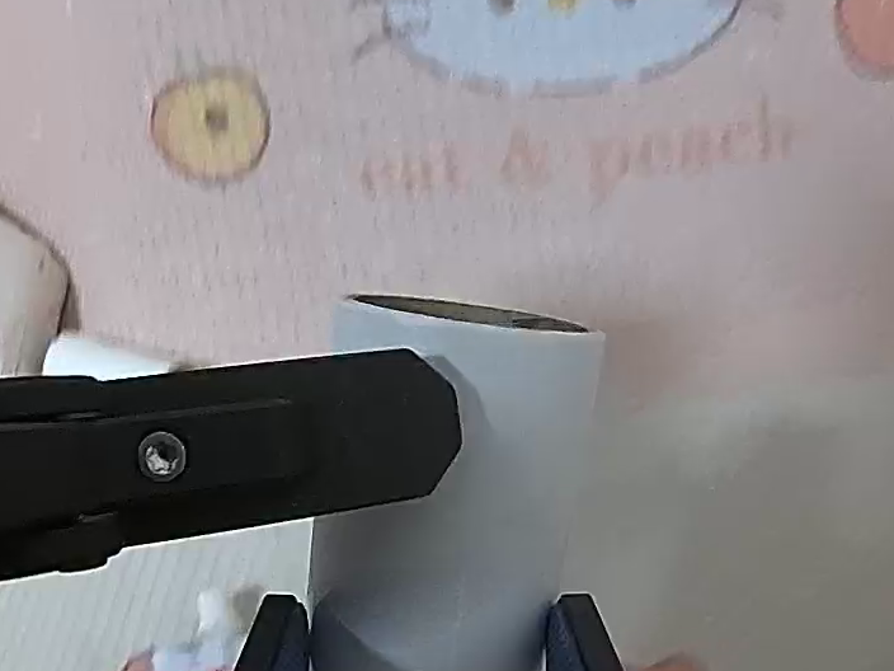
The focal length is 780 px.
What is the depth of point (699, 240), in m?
0.396
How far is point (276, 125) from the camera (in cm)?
39.2
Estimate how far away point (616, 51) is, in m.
0.357
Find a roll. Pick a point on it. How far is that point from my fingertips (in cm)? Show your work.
Where the fingertips would meet: at (423, 618), depth ≈ 12.9 cm
Roll: at (431, 597), depth ≈ 11.1 cm
Ahead = object depth − fingertip depth = 11.1 − 12.9 = -1.8 cm
Right of the fingertips ≈ 0.1 cm
Down from the fingertips ≈ -0.8 cm
Total distance = √(ahead² + right² + down²) = √((-1.8)² + 0.1² + (-0.8)²) = 2.0 cm
